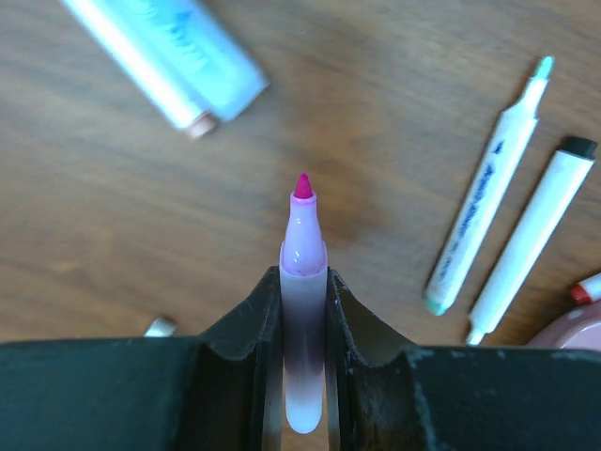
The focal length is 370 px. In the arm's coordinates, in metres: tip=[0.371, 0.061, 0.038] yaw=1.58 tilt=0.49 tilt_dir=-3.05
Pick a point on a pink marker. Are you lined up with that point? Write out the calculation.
Pink marker: at (302, 236)
Where the gripper would land: (304, 275)
Error right in the image ≈ 0.002 m
Error up in the image ≈ 0.032 m
Image right, in the arm's axes = (cos(yaw), sin(yaw)) = (cos(1.58), sin(1.58)) = (-0.009, 1.000)
Image up, in the arm's axes = (-sin(yaw), cos(yaw)) = (-1.000, -0.009)
Move = error right * image right + error up * image up = 0.002 * (-0.009, 1.000) + 0.032 * (-1.000, -0.009) = (-0.032, 0.002) m
Target = tip + move = (0.371, 0.061) + (-0.032, 0.002) = (0.339, 0.063) m
Length of the move = sqrt((-0.032)^2 + 0.002^2) = 0.032 m
Lined up (within 0.02 m)? 0.032 >= 0.02, so no
